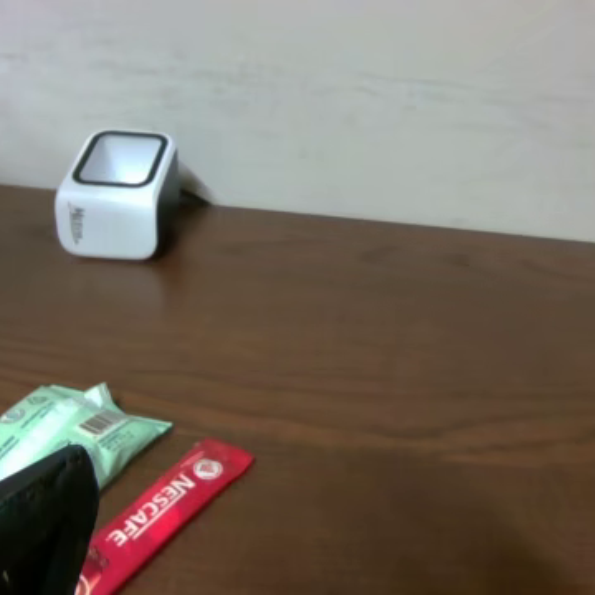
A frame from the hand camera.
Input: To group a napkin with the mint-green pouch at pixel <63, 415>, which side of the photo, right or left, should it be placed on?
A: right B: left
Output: B
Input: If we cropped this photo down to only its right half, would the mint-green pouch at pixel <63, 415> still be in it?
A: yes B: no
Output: B
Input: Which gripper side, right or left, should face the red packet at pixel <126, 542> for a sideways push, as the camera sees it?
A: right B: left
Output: B
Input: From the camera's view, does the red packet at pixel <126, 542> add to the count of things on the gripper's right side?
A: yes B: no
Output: B
